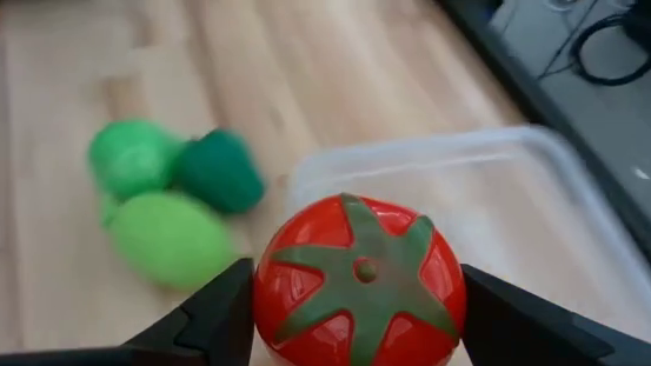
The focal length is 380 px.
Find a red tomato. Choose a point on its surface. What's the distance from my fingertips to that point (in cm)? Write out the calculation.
Where the fingertips would meet: pixel (357, 280), depth ≈ 10.9 cm
Red tomato: pixel (357, 299), depth ≈ 8.4 cm
Forward = object depth − fingertip depth = 8.4 − 10.9 = -2.5 cm
Right of the fingertips ≈ -0.2 cm
Down from the fingertips ≈ 0.0 cm
Total distance = √(forward² + right² + down²) = √((-2.5)² + (-0.2)² + 0.0²) = 2.5 cm
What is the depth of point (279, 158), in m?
0.283
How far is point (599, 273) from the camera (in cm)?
26.6
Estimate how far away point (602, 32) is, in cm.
185.7
